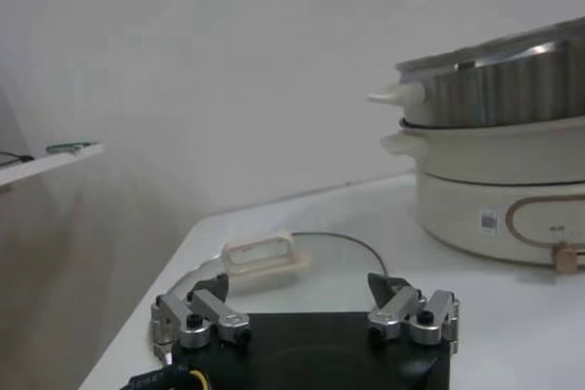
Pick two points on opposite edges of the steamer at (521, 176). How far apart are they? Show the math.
True size ≈ 21.2 cm
Edge pixels: (489, 42), (542, 264)
Size in the image = √((542 - 489)² + (264 - 42)²) = 228 px
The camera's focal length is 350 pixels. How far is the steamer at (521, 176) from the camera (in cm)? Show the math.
Distance = focal length × true size / size in the image = 350 × 21.2 / 228 = 32.5 cm
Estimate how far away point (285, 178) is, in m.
0.749
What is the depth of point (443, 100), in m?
0.349
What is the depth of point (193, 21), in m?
0.669
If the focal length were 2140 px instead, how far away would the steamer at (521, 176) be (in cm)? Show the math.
Distance = focal length × true size / size in the image = 2140 × 21.2 / 228 = 199.0 cm
